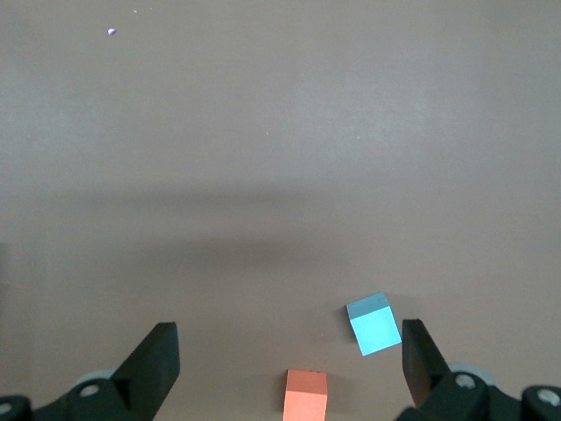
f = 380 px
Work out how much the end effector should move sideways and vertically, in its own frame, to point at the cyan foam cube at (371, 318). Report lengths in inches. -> 3.7 right and 6.8 down
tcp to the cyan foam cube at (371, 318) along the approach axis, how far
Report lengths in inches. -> 14.2
